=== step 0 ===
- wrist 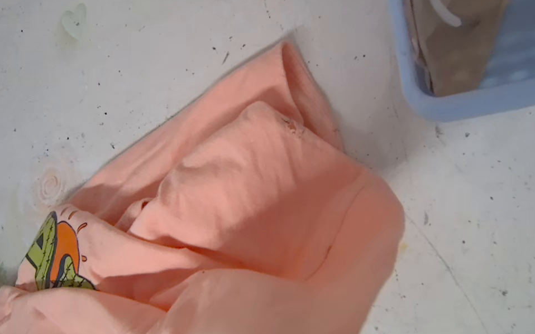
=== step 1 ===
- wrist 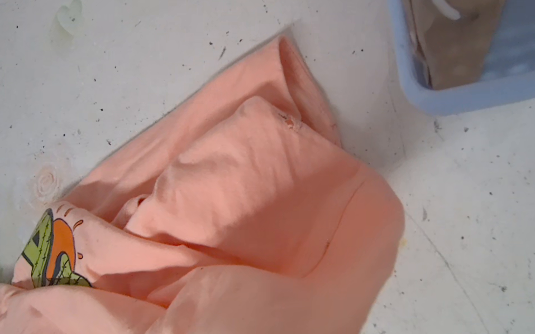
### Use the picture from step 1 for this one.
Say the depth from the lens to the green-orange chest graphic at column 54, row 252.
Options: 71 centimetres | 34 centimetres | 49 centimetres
34 centimetres

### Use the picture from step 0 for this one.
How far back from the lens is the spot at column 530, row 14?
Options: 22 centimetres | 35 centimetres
22 centimetres

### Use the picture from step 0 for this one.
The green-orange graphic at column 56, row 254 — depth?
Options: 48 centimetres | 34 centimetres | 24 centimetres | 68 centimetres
34 centimetres

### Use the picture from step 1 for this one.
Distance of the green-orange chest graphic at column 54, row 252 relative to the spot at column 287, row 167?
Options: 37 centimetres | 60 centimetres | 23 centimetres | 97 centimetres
23 centimetres

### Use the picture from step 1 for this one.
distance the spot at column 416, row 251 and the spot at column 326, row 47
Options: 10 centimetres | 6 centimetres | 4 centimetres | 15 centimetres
15 centimetres

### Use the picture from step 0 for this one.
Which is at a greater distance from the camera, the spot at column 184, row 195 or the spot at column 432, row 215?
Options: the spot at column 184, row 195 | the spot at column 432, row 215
the spot at column 184, row 195

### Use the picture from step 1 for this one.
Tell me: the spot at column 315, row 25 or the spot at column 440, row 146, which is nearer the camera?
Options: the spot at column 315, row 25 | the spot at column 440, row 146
the spot at column 440, row 146

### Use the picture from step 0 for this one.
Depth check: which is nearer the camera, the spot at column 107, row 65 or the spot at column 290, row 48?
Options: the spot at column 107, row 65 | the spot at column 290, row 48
the spot at column 290, row 48

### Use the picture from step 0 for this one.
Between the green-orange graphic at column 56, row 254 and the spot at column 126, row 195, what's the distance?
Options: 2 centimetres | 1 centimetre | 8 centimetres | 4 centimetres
8 centimetres

